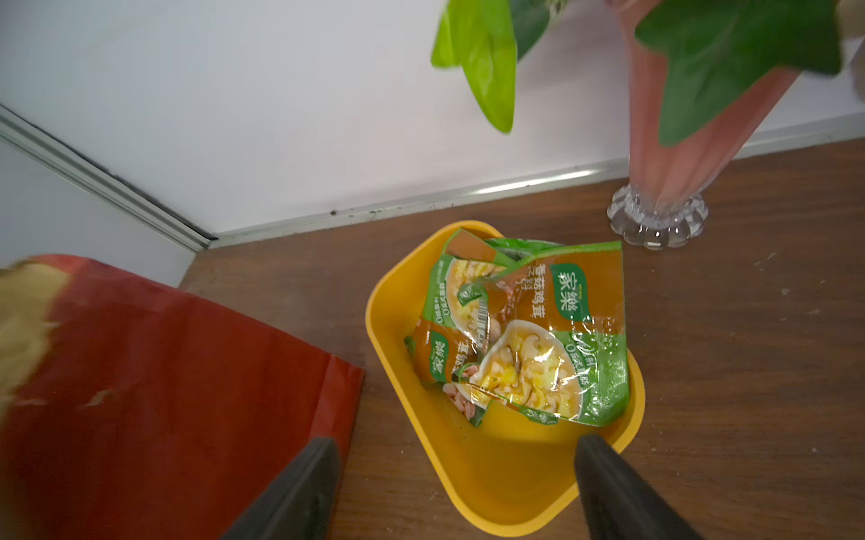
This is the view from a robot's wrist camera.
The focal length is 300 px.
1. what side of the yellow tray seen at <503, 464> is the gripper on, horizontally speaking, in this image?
left
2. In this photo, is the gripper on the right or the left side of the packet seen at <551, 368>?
left
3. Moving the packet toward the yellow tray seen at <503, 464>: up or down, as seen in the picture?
down
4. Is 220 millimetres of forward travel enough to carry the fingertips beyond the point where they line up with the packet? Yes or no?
yes
